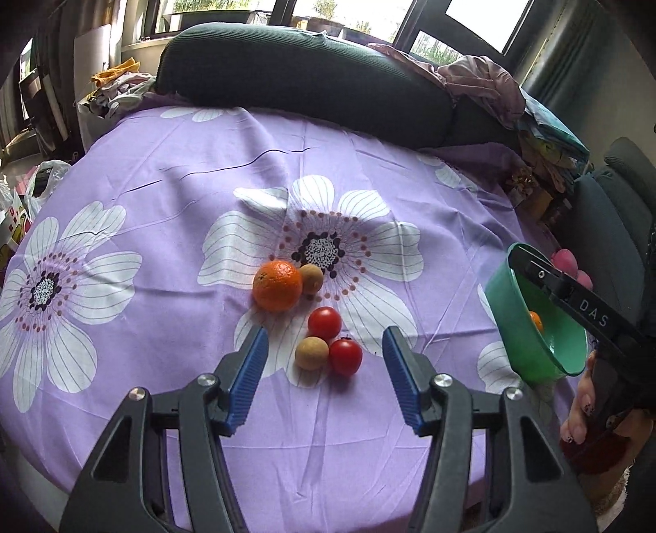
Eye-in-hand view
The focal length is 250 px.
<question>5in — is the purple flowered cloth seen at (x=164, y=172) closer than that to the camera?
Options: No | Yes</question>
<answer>No</answer>
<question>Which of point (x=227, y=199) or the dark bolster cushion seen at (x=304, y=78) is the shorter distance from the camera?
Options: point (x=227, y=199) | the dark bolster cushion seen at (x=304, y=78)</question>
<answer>point (x=227, y=199)</answer>
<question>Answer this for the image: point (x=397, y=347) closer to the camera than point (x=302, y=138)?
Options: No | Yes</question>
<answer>Yes</answer>
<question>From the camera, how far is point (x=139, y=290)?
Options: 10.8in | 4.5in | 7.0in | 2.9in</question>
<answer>7.0in</answer>
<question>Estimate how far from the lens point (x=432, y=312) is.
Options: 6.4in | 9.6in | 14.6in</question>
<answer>9.6in</answer>
